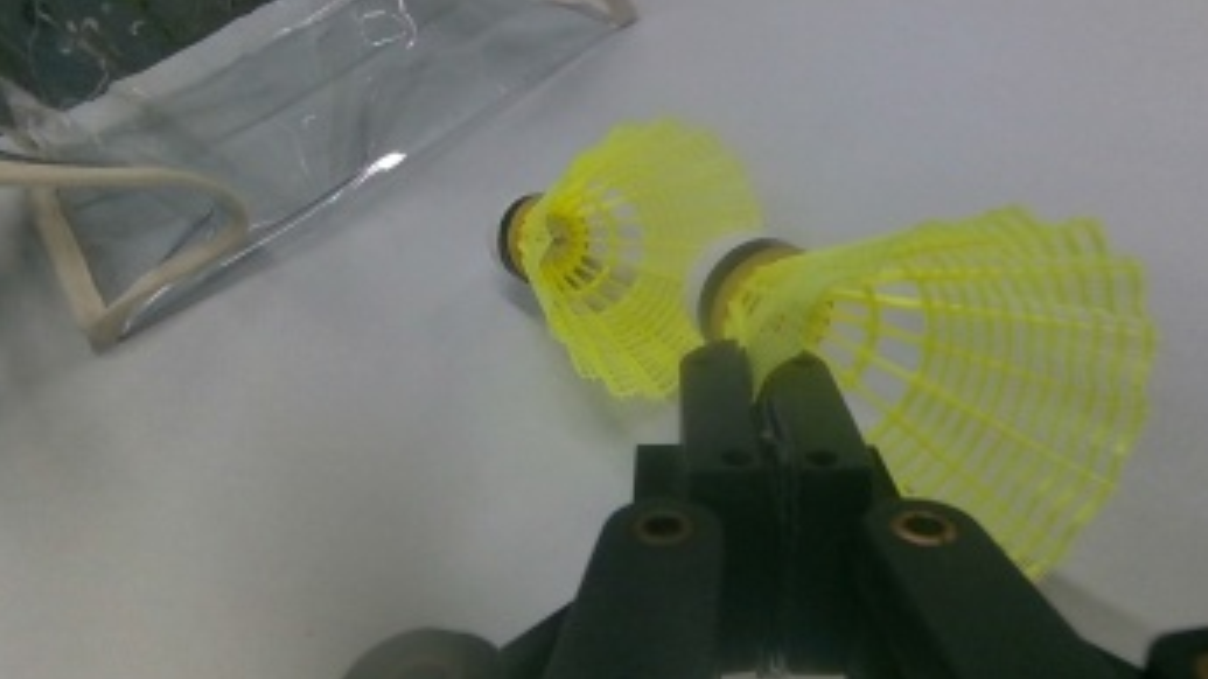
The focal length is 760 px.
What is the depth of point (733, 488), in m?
0.077
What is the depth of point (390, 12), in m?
0.399
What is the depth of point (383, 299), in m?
0.249
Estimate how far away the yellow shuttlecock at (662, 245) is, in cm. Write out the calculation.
Real span ≈ 6.3 cm
Opposite edges: (551, 331), (748, 180)
Apparent span = √((748 - 551)² + (331 - 180)²) = 248 px
Distance = focal length × real span / apparent span = 760 × 6.3 / 248 = 19.3 cm
